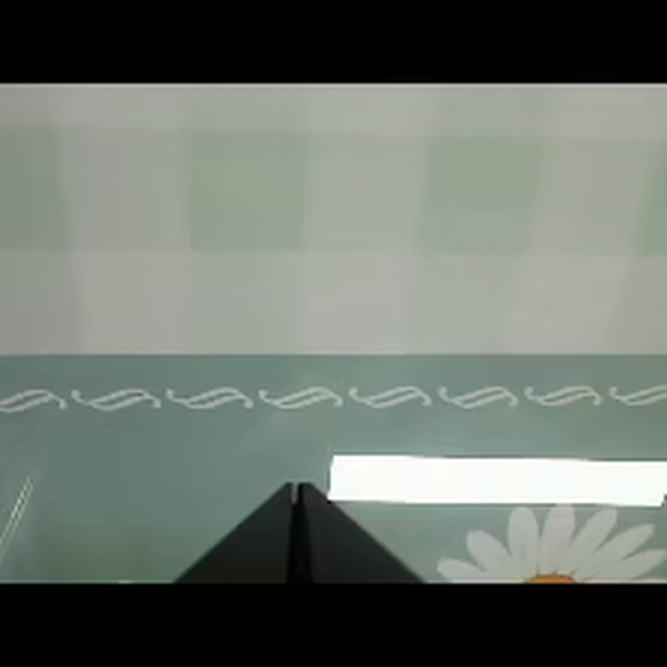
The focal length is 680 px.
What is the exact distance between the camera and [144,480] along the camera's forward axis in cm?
29.6

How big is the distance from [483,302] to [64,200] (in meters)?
0.160

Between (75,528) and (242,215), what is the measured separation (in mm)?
161

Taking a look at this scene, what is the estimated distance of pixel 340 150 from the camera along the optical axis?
23.5 centimetres

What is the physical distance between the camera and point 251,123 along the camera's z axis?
22.8 centimetres

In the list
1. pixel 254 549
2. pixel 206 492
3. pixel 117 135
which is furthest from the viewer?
pixel 206 492

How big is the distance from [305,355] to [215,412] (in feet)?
0.146

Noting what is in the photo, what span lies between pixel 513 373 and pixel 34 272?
0.193 metres

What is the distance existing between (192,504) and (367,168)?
0.163 metres

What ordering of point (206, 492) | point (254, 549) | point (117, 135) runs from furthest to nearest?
point (206, 492)
point (117, 135)
point (254, 549)

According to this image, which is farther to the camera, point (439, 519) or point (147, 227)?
point (439, 519)

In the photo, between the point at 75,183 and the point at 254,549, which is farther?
the point at 75,183

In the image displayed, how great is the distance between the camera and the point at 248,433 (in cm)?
28.9

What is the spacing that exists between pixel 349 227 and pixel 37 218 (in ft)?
0.361

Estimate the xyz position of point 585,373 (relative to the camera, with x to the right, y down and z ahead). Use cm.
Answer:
(12.5, 0.1, 28.8)

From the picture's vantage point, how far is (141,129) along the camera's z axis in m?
0.225

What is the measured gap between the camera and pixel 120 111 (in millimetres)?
222

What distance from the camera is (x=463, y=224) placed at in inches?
9.93

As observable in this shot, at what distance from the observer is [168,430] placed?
0.285m

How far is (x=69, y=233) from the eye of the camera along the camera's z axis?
0.788 feet

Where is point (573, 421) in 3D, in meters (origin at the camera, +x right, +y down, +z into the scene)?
(0.124, 0.022, 0.300)

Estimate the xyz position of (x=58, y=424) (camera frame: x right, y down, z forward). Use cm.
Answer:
(-9.4, 2.2, 27.8)

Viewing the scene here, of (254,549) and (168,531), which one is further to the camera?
(168,531)
